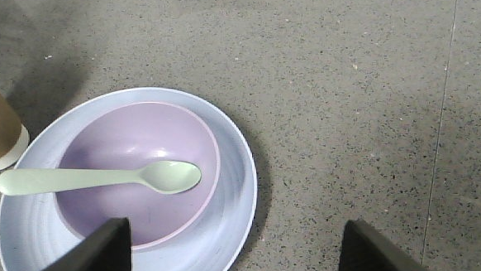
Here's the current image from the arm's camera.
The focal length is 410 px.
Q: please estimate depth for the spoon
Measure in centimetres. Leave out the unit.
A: 36.4
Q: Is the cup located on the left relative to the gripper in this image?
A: yes
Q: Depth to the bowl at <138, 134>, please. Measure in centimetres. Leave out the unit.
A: 38.8
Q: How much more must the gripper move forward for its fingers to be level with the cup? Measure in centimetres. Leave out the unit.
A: 27.3
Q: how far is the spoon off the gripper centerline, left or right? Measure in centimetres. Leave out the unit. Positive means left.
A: 6.0
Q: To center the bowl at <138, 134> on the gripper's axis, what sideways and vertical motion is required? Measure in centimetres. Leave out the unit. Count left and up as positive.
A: 9.2, -5.7
